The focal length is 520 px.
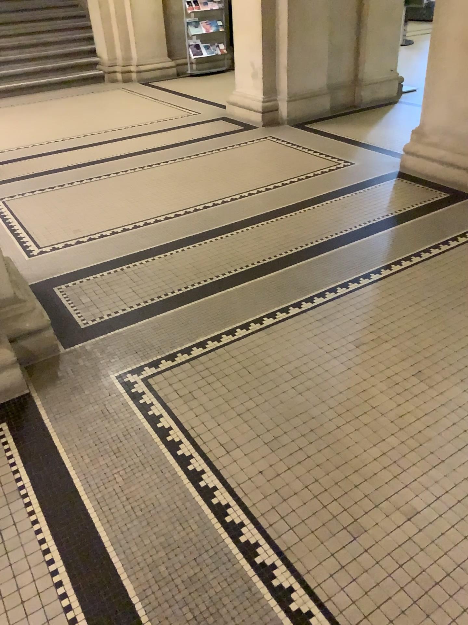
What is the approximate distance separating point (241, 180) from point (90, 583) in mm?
3335

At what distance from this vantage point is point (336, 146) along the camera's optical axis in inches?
195

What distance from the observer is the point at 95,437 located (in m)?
1.90

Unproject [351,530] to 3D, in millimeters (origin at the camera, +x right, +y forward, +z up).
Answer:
(351, 1540, -666)

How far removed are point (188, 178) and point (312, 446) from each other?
3.03 meters

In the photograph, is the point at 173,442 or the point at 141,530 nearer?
the point at 141,530

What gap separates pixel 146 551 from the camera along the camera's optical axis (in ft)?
4.95

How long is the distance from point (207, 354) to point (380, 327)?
2.68ft

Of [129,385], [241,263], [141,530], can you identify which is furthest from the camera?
[241,263]

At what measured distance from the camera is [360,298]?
8.66 ft

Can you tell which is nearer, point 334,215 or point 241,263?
point 241,263

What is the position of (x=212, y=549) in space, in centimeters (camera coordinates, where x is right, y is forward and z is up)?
(-6, 151, -71)

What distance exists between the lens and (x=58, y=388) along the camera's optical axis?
7.07ft

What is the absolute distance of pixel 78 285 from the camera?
289cm

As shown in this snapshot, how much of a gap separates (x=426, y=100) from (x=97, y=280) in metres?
2.76

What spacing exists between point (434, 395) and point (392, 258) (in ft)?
3.82

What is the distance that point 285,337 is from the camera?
2.38 metres

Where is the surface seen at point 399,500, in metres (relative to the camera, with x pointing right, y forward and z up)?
(0.52, 1.62, -0.61)

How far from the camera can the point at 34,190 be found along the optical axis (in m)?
4.26

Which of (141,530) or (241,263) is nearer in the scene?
(141,530)

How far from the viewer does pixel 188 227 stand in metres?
3.50

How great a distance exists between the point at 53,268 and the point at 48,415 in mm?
1295

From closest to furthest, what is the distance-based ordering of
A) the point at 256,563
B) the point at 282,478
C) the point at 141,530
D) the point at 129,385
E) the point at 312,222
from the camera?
the point at 256,563, the point at 141,530, the point at 282,478, the point at 129,385, the point at 312,222
